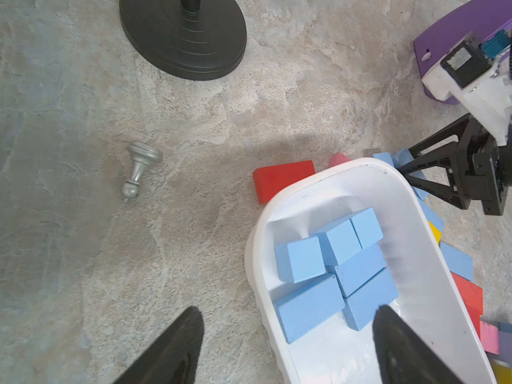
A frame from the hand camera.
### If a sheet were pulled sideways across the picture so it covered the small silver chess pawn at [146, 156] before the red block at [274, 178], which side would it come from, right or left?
left

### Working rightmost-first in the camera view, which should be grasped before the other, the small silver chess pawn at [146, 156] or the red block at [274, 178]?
the red block

